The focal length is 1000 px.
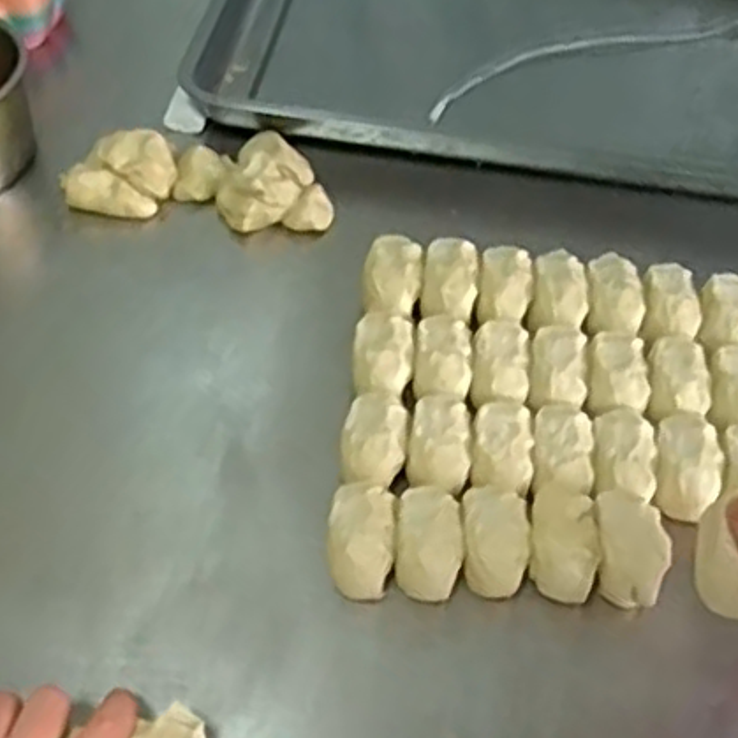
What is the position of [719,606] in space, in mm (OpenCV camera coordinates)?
(196, 133, 554)

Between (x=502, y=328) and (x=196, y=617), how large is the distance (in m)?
0.30

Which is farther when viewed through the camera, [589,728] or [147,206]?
[147,206]

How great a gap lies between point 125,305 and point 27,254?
11.5cm

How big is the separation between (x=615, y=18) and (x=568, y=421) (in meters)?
0.64

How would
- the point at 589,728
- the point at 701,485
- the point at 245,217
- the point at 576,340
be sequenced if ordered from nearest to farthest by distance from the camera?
the point at 589,728 → the point at 701,485 → the point at 576,340 → the point at 245,217

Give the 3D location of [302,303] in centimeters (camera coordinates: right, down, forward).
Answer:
(-5.3, -5.1, 79.1)

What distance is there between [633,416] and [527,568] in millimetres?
137

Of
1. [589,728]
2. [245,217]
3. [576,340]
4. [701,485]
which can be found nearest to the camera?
[589,728]

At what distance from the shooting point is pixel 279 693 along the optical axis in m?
0.57

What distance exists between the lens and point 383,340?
2.347 feet

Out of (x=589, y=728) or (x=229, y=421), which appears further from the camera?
(x=229, y=421)

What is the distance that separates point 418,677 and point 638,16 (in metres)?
0.83

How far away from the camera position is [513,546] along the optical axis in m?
0.60

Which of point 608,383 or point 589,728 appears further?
point 608,383

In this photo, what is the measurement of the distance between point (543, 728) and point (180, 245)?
0.49 meters

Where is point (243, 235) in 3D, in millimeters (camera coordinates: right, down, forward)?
(-105, -112, 846)

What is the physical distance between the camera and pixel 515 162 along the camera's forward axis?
890 millimetres

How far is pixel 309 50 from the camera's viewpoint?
1056mm

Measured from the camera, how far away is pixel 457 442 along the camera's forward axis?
66.0 cm

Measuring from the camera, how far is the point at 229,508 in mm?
656

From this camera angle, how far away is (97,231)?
2.821 ft

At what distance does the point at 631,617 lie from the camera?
620mm
